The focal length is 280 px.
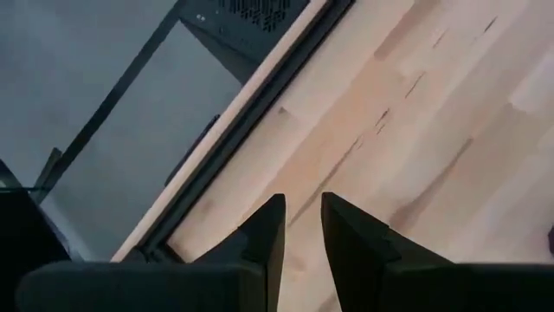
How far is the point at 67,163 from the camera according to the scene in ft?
4.61

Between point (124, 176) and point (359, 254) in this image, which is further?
point (124, 176)

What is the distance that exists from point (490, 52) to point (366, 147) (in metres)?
0.15

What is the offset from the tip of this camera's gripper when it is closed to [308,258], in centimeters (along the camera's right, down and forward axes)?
(2.1, 8.6, 18.5)

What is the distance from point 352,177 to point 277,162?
0.08m

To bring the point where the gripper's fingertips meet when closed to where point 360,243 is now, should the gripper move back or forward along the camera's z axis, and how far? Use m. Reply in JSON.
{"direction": "back", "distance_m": 0.038}

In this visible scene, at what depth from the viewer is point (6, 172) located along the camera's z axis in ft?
4.80

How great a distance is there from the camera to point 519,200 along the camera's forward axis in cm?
25.8

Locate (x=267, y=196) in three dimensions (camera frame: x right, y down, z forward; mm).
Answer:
(-13, 41, 311)

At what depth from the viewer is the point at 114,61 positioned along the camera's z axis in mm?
1393

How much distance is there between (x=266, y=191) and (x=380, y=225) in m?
0.24

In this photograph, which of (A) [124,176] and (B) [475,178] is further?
(A) [124,176]

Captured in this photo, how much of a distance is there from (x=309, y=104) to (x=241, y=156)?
0.10m

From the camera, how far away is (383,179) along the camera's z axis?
11.26 inches

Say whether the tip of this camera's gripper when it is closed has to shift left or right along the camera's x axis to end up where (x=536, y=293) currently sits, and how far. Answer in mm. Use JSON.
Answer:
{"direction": "right", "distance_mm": 22}

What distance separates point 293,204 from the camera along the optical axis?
0.995 feet

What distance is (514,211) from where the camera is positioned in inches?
10.16

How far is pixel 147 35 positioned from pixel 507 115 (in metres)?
1.51

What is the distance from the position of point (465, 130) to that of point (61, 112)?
68.69 inches

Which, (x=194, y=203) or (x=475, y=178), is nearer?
(x=475, y=178)

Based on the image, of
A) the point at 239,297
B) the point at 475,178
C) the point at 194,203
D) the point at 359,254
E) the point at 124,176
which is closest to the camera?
the point at 239,297

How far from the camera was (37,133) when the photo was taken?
143.6cm

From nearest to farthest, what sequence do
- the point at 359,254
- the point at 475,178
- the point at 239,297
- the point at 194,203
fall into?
the point at 239,297
the point at 359,254
the point at 475,178
the point at 194,203

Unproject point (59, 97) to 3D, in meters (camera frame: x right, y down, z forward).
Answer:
(-1.136, -0.316, 1.430)

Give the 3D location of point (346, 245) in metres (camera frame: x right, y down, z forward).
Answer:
(0.020, 0.025, 0.082)

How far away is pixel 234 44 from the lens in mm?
579

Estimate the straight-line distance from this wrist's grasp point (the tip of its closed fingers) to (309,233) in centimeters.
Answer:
19.8
